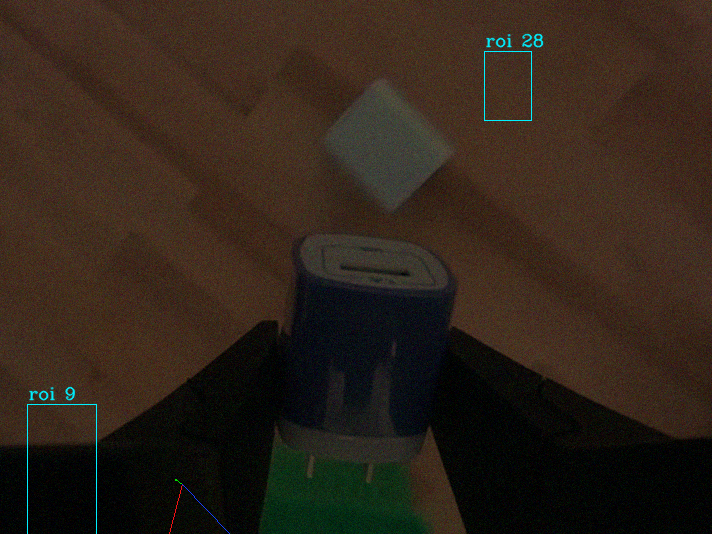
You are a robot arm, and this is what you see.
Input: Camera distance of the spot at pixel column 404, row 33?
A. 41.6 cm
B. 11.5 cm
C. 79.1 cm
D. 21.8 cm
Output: D
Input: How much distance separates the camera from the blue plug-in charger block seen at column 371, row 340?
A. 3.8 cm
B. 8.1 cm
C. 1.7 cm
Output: B
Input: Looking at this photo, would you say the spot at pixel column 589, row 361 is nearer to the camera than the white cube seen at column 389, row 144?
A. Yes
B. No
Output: B
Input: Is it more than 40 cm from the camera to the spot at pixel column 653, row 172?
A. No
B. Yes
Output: A
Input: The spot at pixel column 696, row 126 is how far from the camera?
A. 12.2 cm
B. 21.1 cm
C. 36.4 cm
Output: B
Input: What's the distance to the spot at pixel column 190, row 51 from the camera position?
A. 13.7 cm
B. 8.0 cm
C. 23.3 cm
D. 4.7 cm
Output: C
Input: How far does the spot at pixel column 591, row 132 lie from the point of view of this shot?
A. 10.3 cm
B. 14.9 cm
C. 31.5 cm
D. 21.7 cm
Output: D
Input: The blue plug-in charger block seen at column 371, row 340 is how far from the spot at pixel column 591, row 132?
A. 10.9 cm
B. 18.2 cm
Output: B
